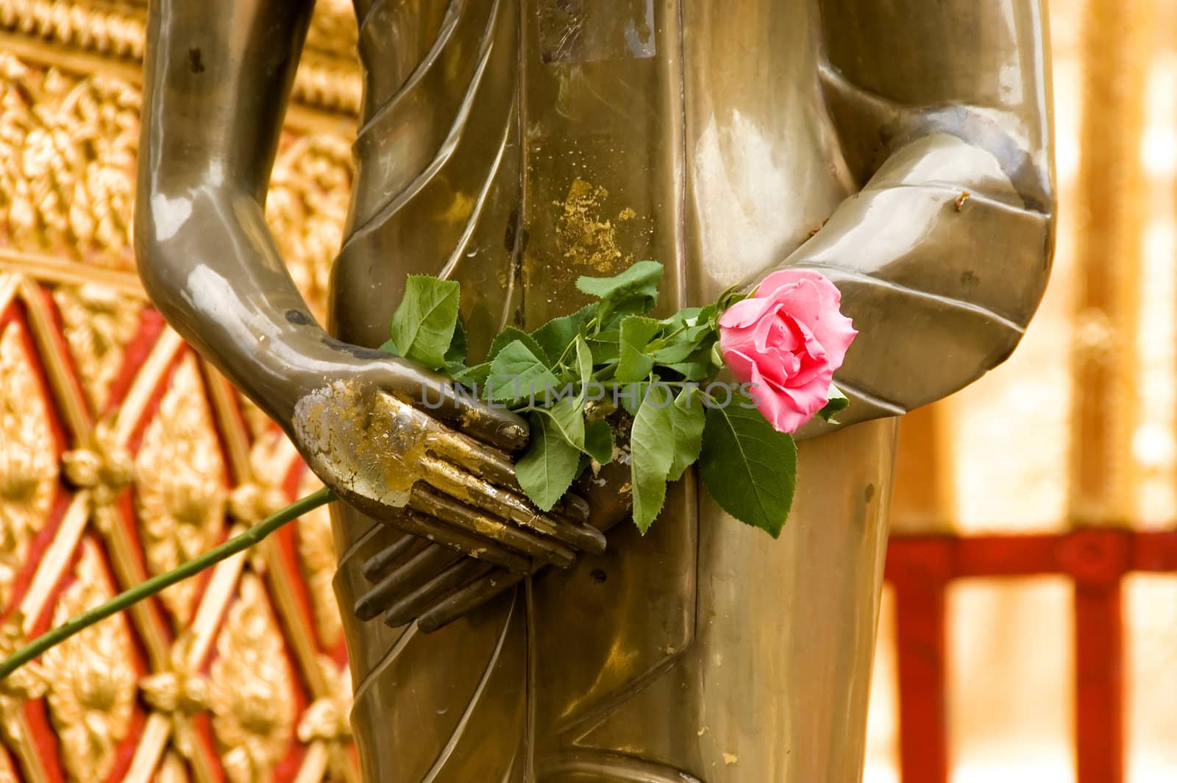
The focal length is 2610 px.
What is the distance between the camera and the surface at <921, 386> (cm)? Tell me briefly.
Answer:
Around 118 cm.
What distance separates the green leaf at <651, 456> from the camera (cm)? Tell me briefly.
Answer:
Somewhere near 109 cm.
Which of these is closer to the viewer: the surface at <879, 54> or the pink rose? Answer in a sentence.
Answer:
It looks like the pink rose is nearer.
